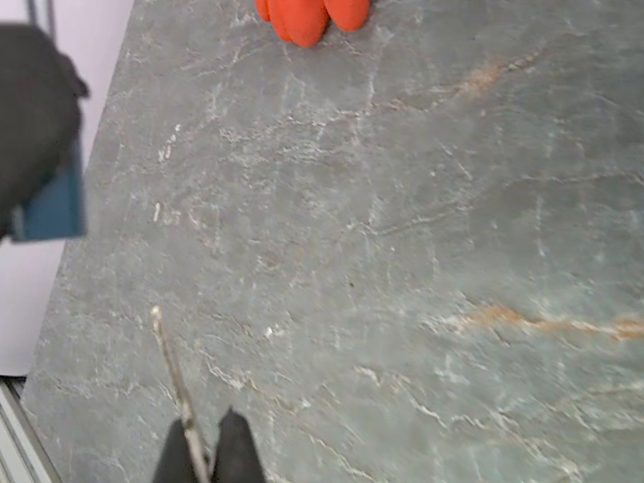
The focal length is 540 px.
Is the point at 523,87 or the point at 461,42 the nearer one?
the point at 523,87

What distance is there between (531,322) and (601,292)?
0.027m

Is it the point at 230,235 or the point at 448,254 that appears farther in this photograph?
the point at 230,235

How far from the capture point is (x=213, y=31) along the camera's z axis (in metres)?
0.422

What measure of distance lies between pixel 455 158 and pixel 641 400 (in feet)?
0.353

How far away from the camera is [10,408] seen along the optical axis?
1.811ft

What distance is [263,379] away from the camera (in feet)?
1.084

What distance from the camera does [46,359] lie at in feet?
1.718

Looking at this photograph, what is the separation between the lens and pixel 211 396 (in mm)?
356

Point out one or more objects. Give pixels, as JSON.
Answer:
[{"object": "key", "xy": [170, 355]}]

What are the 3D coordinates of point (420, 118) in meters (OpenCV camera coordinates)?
(0.048, -0.060, 0.285)

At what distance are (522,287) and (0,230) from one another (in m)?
0.218

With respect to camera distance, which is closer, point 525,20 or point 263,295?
point 525,20

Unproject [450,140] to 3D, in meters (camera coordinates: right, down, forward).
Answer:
(0.059, -0.047, 0.273)

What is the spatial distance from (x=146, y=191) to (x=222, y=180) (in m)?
0.103

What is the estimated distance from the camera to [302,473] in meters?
0.304

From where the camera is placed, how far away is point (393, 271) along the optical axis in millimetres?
285

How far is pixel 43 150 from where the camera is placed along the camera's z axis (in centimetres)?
6.2
